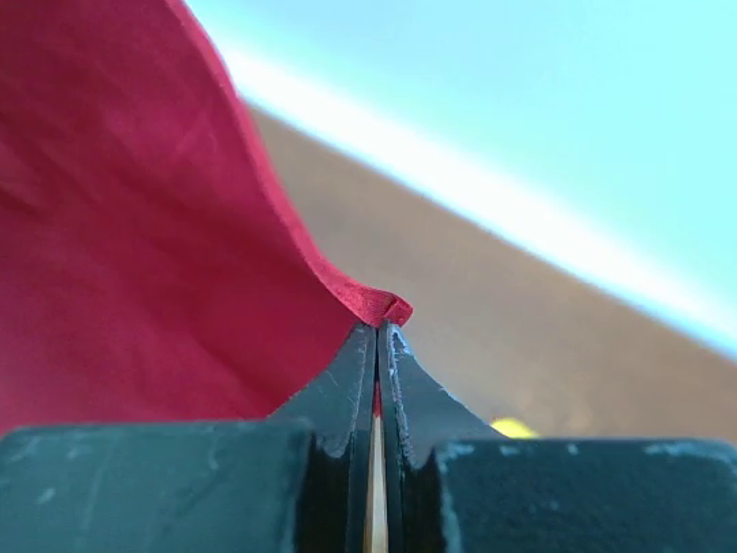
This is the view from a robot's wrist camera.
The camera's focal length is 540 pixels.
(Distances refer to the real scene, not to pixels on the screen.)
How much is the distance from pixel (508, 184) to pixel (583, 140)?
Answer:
4.3 inches
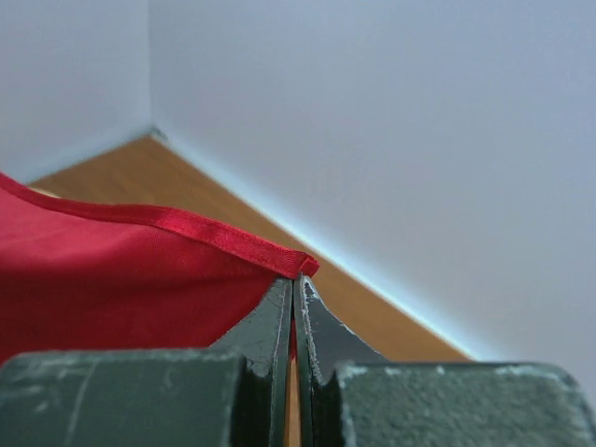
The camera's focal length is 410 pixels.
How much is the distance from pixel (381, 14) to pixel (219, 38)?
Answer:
13.9 inches
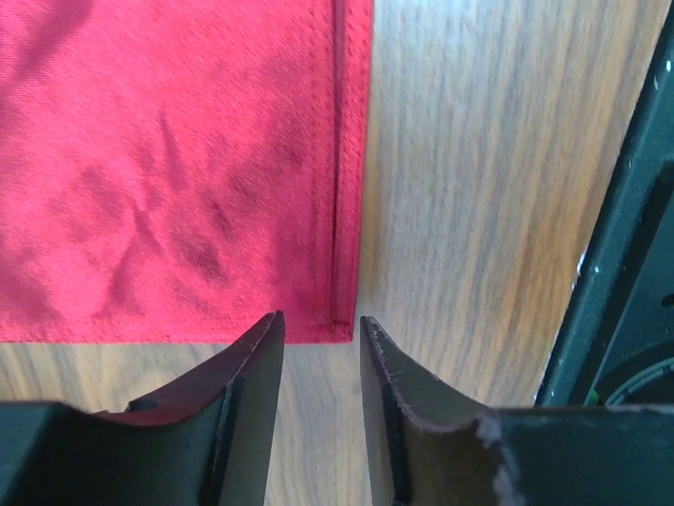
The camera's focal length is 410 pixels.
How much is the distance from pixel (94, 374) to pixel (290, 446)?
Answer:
3.8 inches
